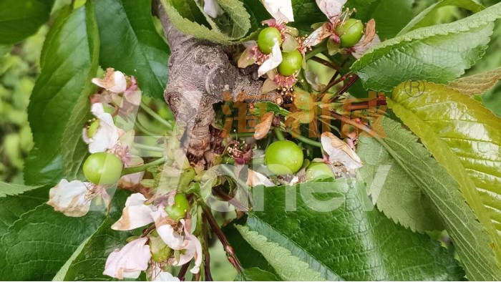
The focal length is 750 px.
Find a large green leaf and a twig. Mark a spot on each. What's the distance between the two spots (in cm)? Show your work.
Large green leaf: pixel (343, 235), depth ≈ 20.2 cm
Twig: pixel (222, 238), depth ≈ 21.5 cm
Gap across the image ≈ 3.3 cm
Depth gap = 21.5 - 20.2 = 1.3 cm
Straight-line distance = √(gap across the image² + depth gap²) = √(3.3² + 1.3²) = 3.5 cm
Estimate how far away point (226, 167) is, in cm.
21.7
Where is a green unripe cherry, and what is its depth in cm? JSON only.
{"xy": [103, 168], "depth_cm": 20.1}
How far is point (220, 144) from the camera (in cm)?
21.8
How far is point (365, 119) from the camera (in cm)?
21.0
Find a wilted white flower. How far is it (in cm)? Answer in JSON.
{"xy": [102, 131], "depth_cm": 20.8}
